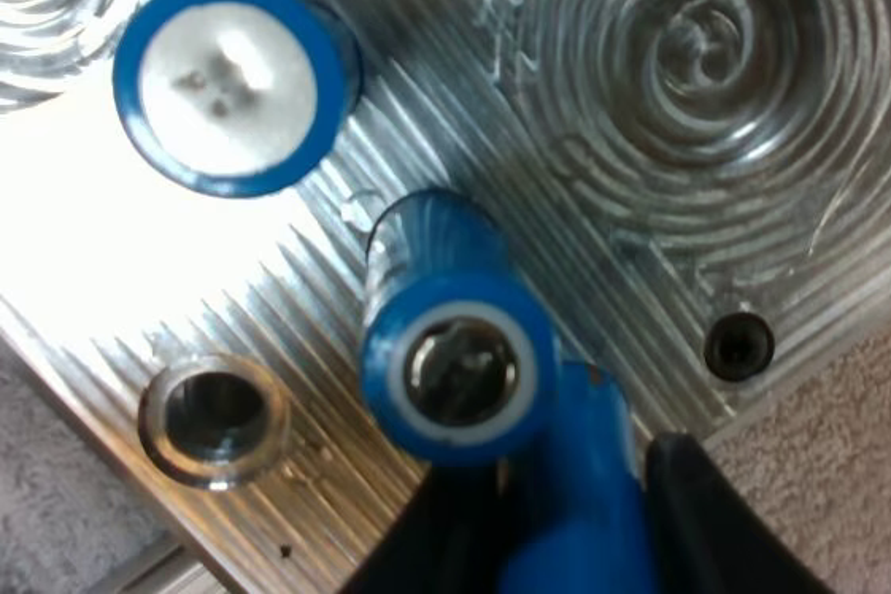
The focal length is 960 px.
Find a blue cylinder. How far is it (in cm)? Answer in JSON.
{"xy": [461, 343], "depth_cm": 8.7}
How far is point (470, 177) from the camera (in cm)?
13.0
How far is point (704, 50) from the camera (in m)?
0.131
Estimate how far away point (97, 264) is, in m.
0.126
